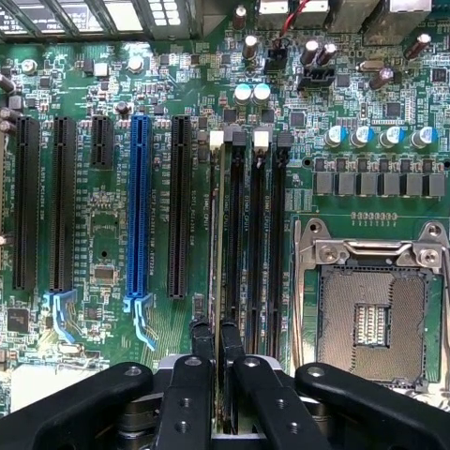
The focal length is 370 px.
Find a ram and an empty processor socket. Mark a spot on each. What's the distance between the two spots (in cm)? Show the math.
Ram: pixel (217, 234), depth ≈ 18.2 cm
Empty processor socket: pixel (373, 319), depth ≈ 17.9 cm
Offset across the image ≈ 8.6 cm
Depth offset = 18.2 - 17.9 = 0.3 cm
Straight-line distance = √(offset across the image² + depth offset²) = √(8.6² + 0.3²) = 8.6 cm
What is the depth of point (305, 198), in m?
0.183
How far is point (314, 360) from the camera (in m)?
0.181
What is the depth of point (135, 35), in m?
0.188
